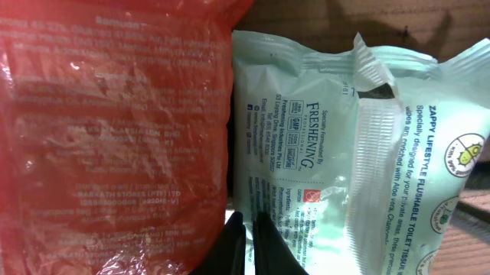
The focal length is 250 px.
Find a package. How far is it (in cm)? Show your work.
Position in the image: (300, 106)
Opposite edges: (235, 153), (393, 153)
Span in the image = 393 - 235 = 158 px
Actual span ~ 4.5 cm
Depth = focal length * actual span / span in the image = 250 * 4.5 / 158 = 7.1 cm
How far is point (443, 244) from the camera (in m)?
0.130
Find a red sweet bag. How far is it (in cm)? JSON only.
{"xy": [116, 79], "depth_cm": 5.2}
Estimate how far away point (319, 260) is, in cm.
8.3
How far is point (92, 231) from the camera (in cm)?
6.1
